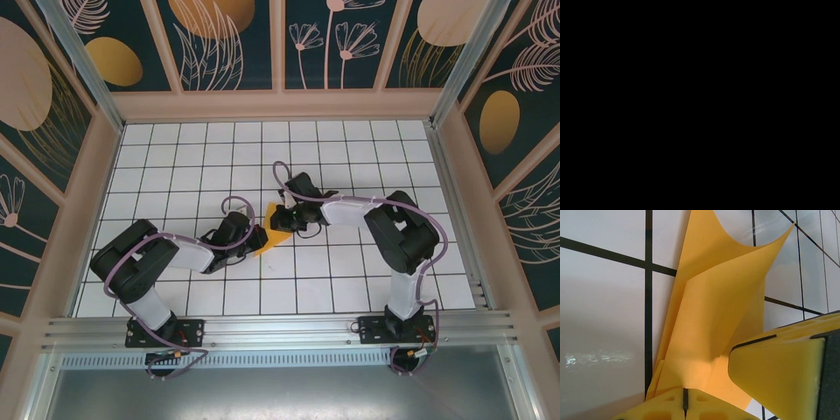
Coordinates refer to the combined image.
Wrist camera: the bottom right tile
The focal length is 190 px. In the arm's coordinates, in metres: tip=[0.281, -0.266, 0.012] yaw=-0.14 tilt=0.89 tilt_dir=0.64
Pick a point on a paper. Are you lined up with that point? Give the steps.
Paper: pixel (713, 307)
Going straight down, the gripper lands at: (677, 396)
Error right in the image ≈ 0.021 m
Error up in the image ≈ 0.048 m
Image right, in the arm's axes = (cos(yaw), sin(yaw)) = (cos(-0.14), sin(-0.14)) = (0.990, -0.140)
Image up, in the arm's axes = (-sin(yaw), cos(yaw)) = (0.140, 0.990)
Move = error right × image right + error up × image up = 0.021 × (0.990, -0.140) + 0.048 × (0.140, 0.990) = (0.028, 0.045) m
Goal = tip + move = (0.281, -0.266) + (0.028, 0.045) = (0.309, -0.221) m
Length of the move = √(0.028² + 0.045²) = 0.053 m
Lined up (within 0.02 m)? 0.053 ≥ 0.02, so no
